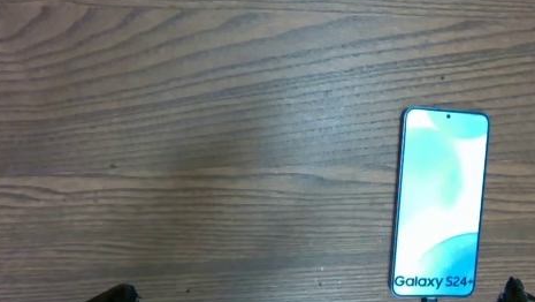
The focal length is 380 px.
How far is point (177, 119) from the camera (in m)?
0.283
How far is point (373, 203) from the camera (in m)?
0.311
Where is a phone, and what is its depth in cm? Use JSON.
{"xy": [444, 141], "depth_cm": 30.8}
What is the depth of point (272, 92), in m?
0.292
